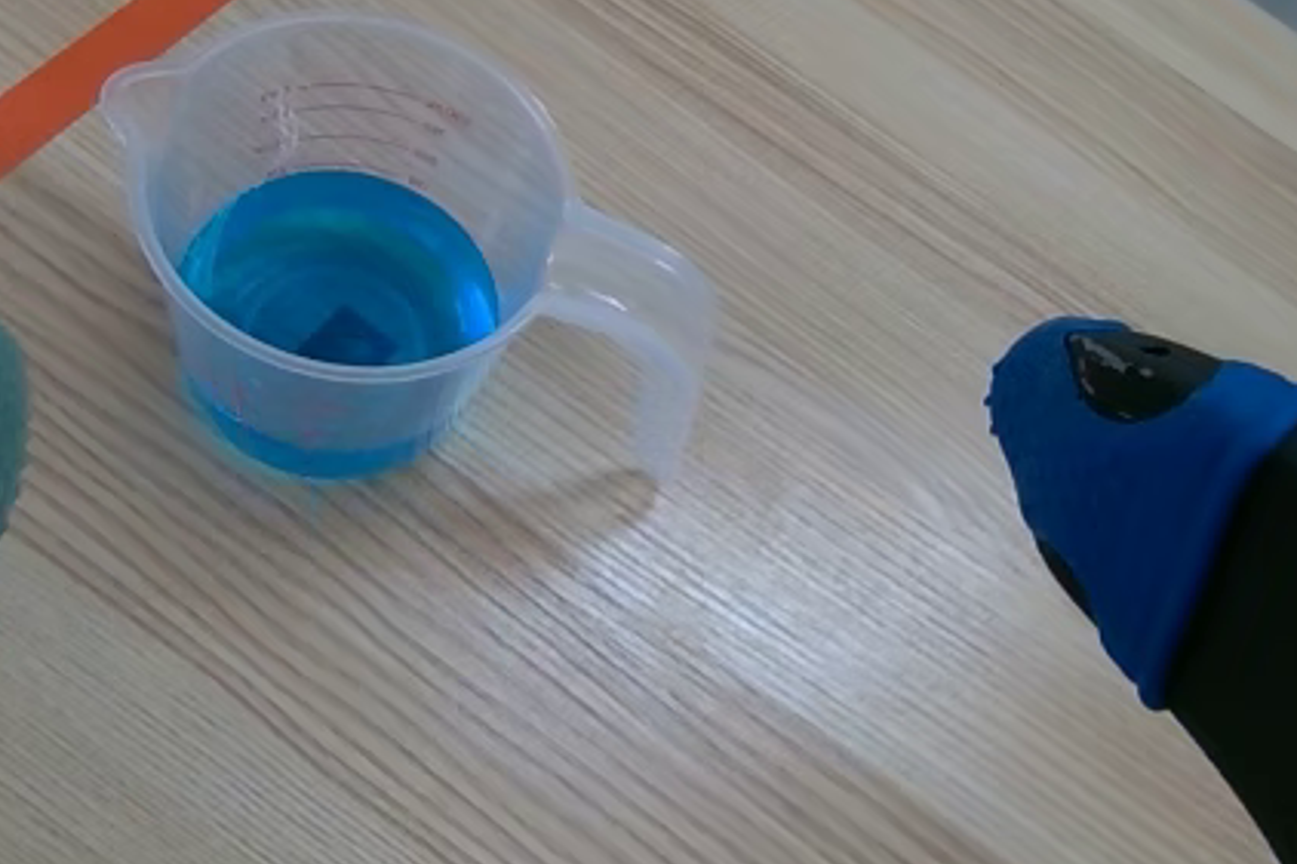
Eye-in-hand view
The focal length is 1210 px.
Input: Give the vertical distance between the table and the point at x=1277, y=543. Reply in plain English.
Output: Its height is 236 mm.
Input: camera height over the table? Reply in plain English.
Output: It's 300 mm up.
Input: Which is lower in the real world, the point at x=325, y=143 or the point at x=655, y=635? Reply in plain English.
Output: It's the point at x=655, y=635.
